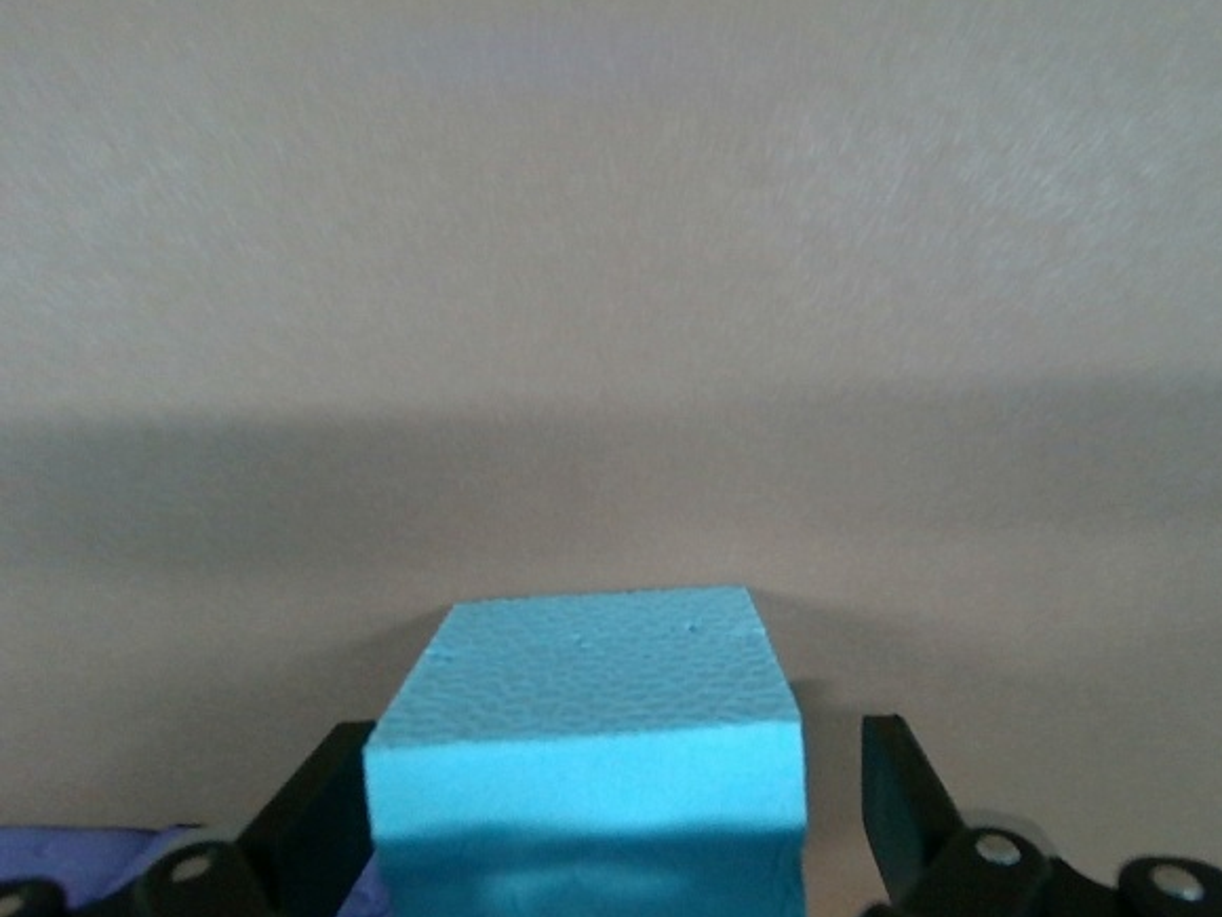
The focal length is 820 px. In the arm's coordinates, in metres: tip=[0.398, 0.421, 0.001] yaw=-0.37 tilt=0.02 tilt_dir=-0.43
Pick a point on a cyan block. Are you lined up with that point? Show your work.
Cyan block: at (586, 759)
Where the gripper would land: (625, 728)
Error right in the image ≈ -0.003 m
Error up in the image ≈ 0.024 m (measured parallel to the ground, though from here the point appears below the landing spot)
Image right, in the arm's axes = (cos(yaw), sin(yaw)) = (cos(-0.37), sin(-0.37)) = (0.932, -0.362)
Image up, in the arm's axes = (-sin(yaw), cos(yaw)) = (0.362, 0.932)
Move = error right × image right + error up × image up = -0.003 × (0.932, -0.362) + 0.024 × (0.362, 0.932) = (0.006, 0.023) m
Goal = tip + move = (0.398, 0.421) + (0.006, 0.023) = (0.404, 0.444) m
Length of the move = √(0.006² + 0.023²) = 0.024 m
Lined up (within 0.02 m)? 0.024 ≥ 0.02, so no
